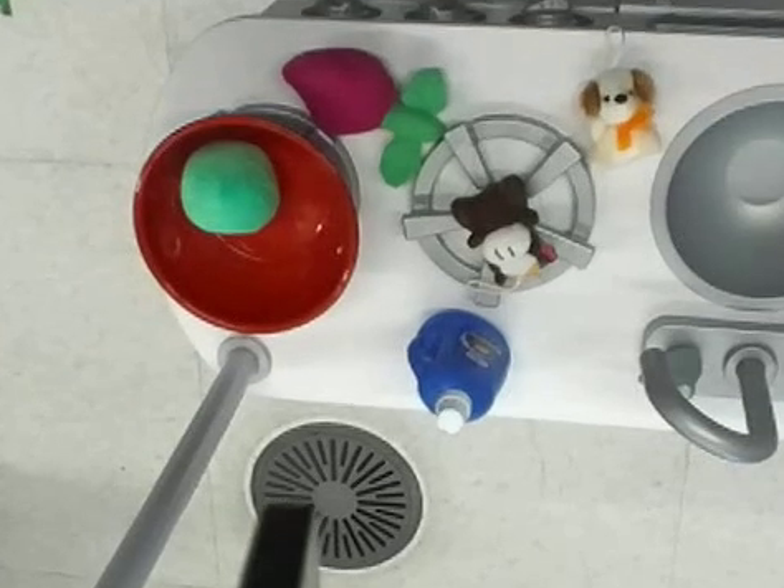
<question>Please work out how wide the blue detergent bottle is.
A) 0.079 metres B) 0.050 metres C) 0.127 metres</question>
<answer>A</answer>
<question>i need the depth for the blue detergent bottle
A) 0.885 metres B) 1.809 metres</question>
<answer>A</answer>
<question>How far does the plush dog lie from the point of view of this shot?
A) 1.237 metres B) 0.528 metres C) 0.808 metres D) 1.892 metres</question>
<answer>C</answer>
